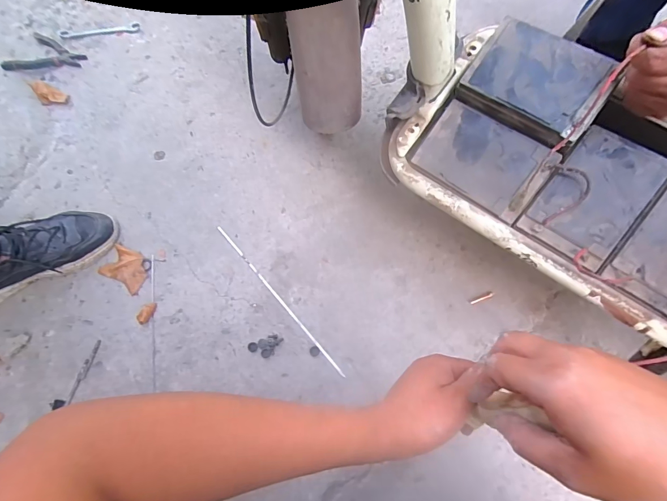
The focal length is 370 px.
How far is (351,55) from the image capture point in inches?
18.86

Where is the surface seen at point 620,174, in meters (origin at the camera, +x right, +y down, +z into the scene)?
(0.321, -0.085, 0.408)

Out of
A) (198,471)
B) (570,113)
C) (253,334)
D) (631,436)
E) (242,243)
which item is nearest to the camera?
(631,436)

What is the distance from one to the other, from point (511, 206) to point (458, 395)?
24.6 cm

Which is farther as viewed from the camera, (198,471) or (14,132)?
(14,132)

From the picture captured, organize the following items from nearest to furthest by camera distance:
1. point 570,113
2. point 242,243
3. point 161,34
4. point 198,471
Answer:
point 198,471, point 570,113, point 242,243, point 161,34

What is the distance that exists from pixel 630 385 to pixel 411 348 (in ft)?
1.303

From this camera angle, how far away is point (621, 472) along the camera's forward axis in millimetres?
180

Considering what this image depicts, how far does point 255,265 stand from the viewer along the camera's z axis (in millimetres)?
652

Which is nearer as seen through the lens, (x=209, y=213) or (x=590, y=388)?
(x=590, y=388)

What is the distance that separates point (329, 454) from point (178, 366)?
1.353 ft

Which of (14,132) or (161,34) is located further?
(161,34)

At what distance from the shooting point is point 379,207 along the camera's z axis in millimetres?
677

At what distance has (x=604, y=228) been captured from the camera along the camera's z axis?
0.406 meters

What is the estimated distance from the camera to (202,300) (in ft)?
2.075

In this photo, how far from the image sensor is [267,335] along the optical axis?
603 mm

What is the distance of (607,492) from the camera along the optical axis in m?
0.184

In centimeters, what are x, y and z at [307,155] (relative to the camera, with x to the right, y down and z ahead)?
(-5.3, -19.2, 73.5)

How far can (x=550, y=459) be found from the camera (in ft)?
0.683

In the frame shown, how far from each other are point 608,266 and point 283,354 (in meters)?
0.454

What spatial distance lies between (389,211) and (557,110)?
317 mm

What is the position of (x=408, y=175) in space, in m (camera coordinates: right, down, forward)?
(0.098, -0.097, 0.476)

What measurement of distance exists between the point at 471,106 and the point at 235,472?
17.86 inches
